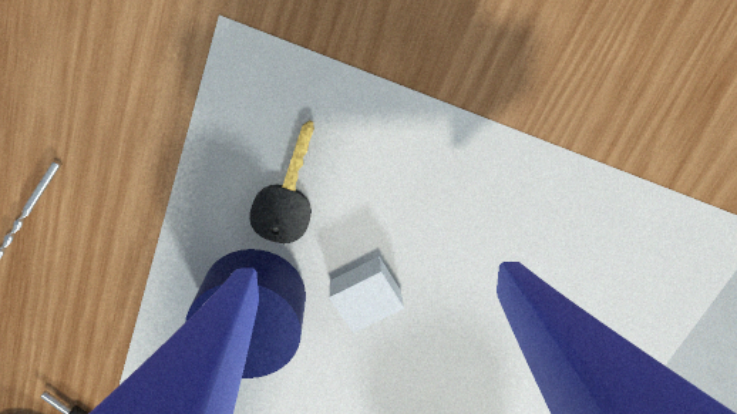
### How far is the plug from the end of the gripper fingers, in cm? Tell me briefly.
approx 21.5 centimetres

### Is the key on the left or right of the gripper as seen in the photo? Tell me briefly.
That's left.

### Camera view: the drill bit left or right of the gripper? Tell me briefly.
I'm going with left.

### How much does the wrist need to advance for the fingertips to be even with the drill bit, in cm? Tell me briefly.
Roughly 7.7 centimetres ahead of the tips.

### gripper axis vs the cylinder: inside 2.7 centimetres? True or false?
false

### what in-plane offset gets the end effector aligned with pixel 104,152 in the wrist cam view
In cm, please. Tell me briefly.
Jog 11.7 centimetres to the left and 1.8 centimetres up.

